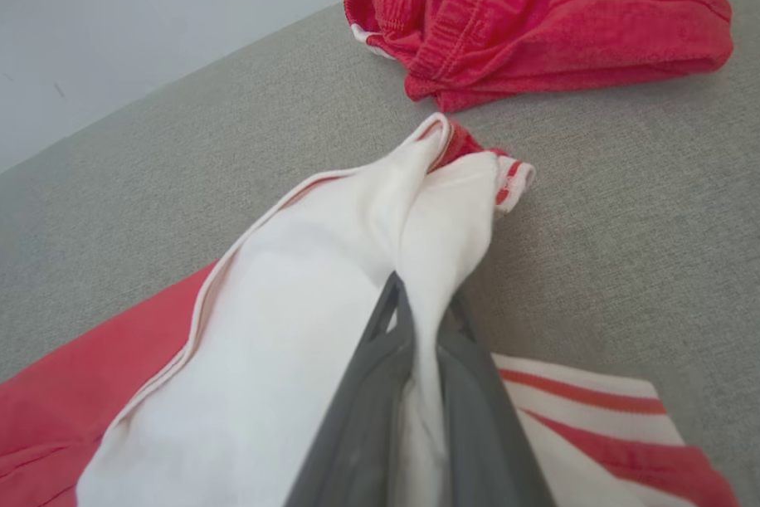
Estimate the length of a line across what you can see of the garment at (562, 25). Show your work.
Physical span ≈ 19.2 cm
Edge pixels: (350, 25), (729, 25)
Span in pixels = 729 − 350 = 379 px
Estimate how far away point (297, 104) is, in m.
0.261
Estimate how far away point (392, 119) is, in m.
0.224
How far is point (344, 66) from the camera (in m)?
0.266
